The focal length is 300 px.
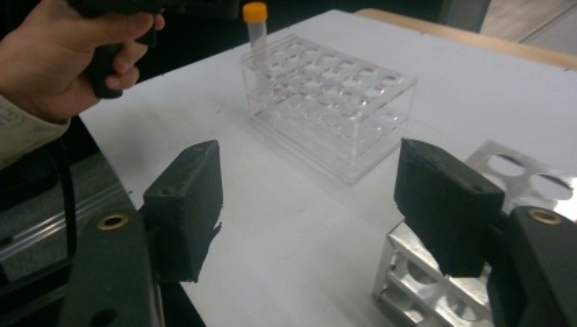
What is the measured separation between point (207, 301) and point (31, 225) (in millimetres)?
1339

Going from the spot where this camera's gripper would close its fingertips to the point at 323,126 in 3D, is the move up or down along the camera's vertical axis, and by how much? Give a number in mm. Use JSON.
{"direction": "up", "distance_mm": 41}

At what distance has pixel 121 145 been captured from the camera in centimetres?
32.8

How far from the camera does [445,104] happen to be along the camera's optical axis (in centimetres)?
33.8

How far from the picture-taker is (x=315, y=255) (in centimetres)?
21.7

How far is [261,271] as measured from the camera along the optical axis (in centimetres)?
21.1

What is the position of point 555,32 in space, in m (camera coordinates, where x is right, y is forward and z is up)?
(1.851, 2.029, 0.912)

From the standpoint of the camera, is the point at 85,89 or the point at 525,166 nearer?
the point at 525,166

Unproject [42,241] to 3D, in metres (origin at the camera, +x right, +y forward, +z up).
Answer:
(-0.905, 1.083, -0.286)

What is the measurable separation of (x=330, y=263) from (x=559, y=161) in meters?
0.23

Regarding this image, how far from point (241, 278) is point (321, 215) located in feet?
0.26

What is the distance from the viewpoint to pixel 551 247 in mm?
59

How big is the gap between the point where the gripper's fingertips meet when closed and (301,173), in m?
0.17

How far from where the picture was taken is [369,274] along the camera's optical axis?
8.00 inches

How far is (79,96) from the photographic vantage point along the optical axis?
25.9cm

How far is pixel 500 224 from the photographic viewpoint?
0.07 meters

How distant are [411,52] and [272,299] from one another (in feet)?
1.32

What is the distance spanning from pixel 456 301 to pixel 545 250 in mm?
103

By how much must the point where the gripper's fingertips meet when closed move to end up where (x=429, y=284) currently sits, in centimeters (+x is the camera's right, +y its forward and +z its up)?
(6.4, 4.0, -5.4)

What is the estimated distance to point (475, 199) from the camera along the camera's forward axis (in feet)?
0.23

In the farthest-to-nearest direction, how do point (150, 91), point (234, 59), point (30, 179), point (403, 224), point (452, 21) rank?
point (452, 21), point (234, 59), point (150, 91), point (30, 179), point (403, 224)

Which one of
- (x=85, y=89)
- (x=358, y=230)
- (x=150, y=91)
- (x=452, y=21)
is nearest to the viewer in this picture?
(x=358, y=230)

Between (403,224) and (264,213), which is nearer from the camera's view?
(403,224)

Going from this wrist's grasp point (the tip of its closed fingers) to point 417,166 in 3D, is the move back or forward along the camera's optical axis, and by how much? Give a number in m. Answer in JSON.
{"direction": "back", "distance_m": 0.020}

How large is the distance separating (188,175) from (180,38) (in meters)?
0.92

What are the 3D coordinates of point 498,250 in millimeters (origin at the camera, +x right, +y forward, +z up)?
(51, 70, -20)

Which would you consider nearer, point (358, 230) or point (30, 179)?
point (358, 230)
